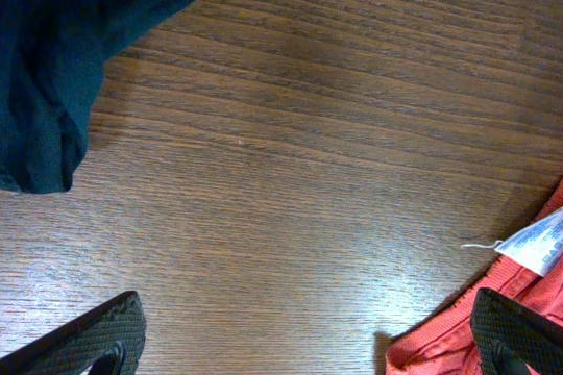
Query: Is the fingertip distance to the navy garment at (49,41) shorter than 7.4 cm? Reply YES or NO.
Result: NO
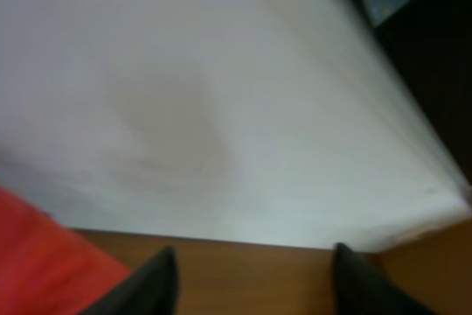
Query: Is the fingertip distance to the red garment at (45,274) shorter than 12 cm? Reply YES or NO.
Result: NO
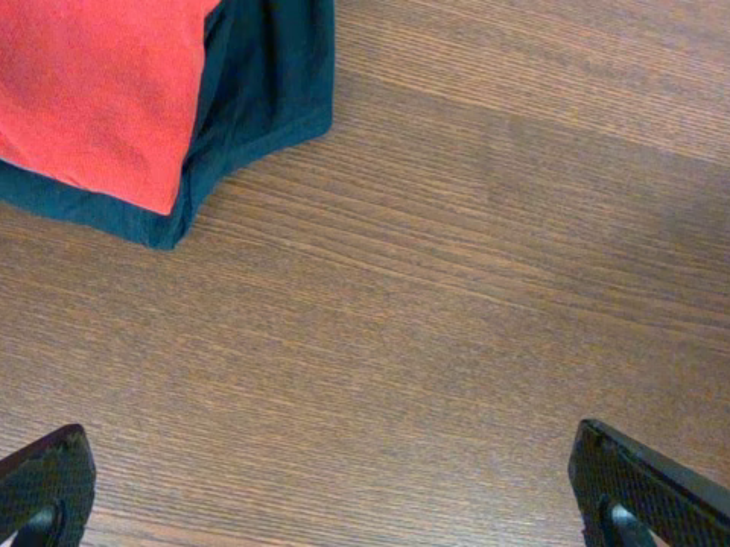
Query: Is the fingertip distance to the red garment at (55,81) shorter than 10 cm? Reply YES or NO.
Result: NO
